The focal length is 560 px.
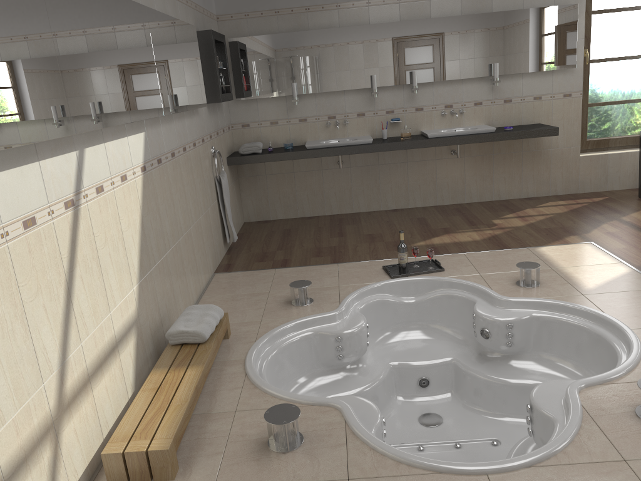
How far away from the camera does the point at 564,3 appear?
545 cm

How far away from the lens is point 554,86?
18.6ft

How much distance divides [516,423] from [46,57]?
305cm

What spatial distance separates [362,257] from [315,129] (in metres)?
1.88

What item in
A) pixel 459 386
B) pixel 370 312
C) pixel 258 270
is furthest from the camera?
pixel 258 270

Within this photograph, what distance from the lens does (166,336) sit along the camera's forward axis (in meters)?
2.93

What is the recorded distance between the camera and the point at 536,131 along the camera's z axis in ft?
17.4

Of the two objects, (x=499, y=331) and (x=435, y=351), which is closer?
(x=499, y=331)

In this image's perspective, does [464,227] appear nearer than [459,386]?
No

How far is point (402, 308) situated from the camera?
391cm

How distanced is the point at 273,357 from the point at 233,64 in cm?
348

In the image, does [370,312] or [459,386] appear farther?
[370,312]

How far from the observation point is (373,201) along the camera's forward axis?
237 inches

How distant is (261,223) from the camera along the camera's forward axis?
5.98 meters

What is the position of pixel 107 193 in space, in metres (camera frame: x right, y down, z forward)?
(-0.98, -0.22, 2.56)

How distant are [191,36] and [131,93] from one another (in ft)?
5.00

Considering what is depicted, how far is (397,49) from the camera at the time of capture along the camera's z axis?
551cm

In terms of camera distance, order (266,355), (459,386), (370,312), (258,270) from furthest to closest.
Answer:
(258,270) → (370,312) → (459,386) → (266,355)

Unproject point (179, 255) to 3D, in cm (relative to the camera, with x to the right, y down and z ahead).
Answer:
(-91, 10, 360)

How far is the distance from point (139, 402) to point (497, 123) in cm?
468

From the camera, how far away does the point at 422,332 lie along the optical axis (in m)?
3.92

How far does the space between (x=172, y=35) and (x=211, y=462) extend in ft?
8.67

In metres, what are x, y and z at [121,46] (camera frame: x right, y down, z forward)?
(-0.96, -0.93, 2.67)
